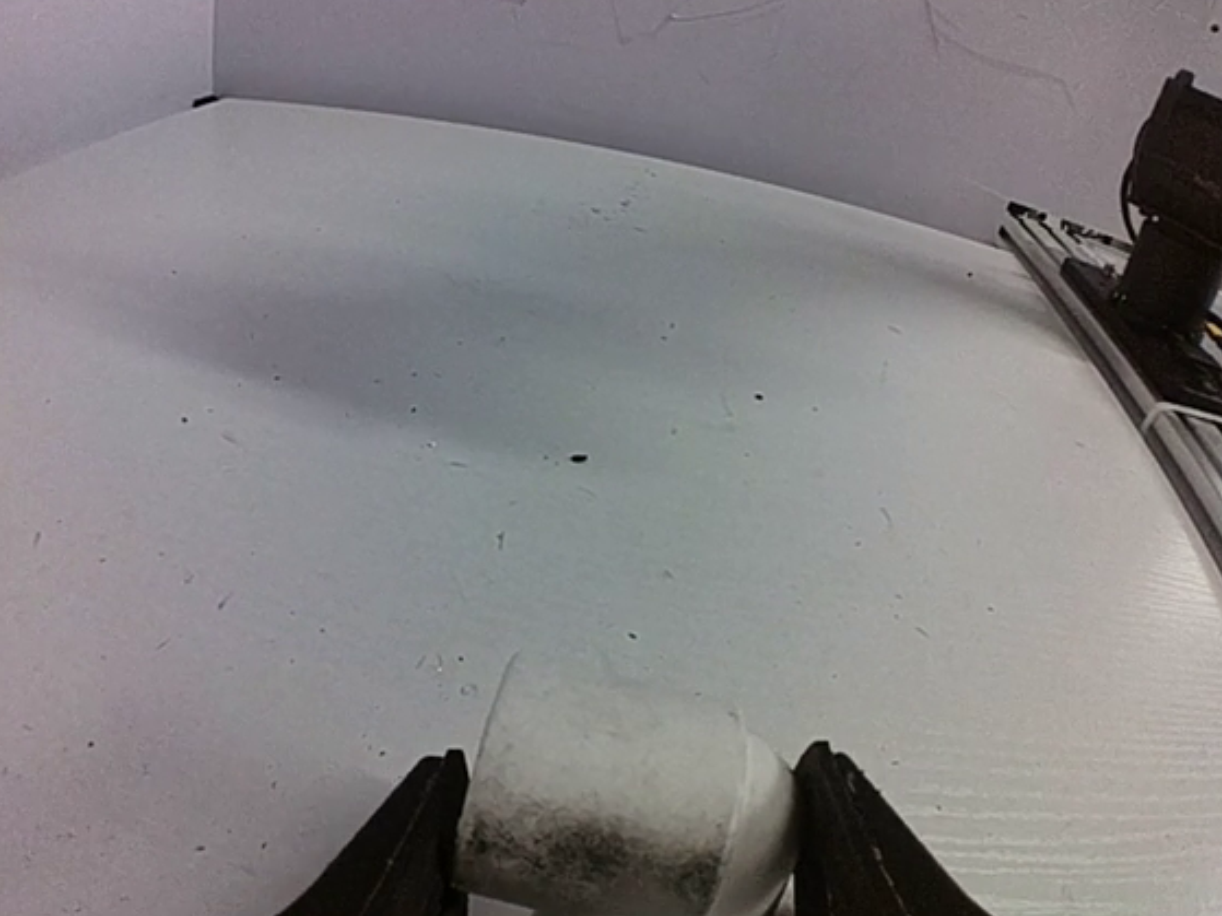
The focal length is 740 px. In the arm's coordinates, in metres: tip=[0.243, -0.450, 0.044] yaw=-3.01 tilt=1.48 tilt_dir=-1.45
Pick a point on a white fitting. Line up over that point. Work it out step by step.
White fitting: at (628, 814)
Going straight down, the gripper lands at: (644, 785)
Error right in the picture ≈ -0.004 m
Error up in the picture ≈ -0.011 m
Picture right, in the arm's axes = (cos(yaw), sin(yaw)) = (cos(-3.01), sin(-3.01)) = (-0.991, -0.131)
Picture up, in the arm's axes = (-sin(yaw), cos(yaw)) = (0.131, -0.991)
Move = error right × picture right + error up × picture up = -0.004 × (-0.991, -0.131) + (-0.011) × (0.131, -0.991) = (0.003, 0.011) m
Goal = tip + move = (0.243, -0.450) + (0.003, 0.011) = (0.246, -0.439) m
Distance to move = √(0.003² + 0.011²) = 0.011 m
Lined up before the move (within 0.02 m)? 0.011 < 0.02, so yes
